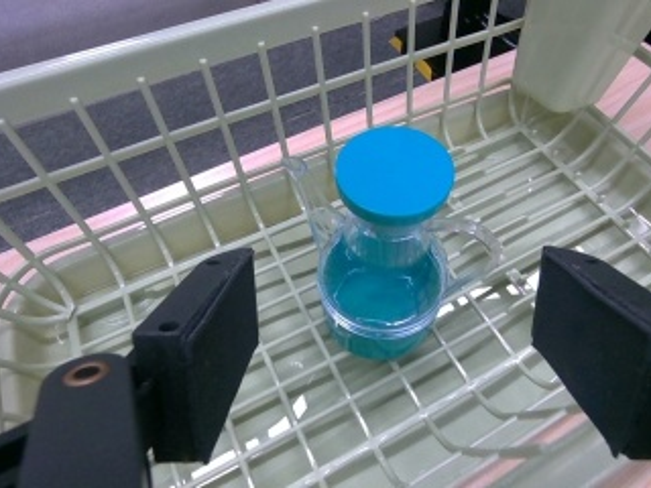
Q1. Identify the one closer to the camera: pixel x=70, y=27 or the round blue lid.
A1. Should be the round blue lid.

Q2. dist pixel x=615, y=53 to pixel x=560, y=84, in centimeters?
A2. They're about 3.3 centimetres apart.

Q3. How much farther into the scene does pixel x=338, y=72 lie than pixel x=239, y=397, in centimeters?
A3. By about 118.1 centimetres.

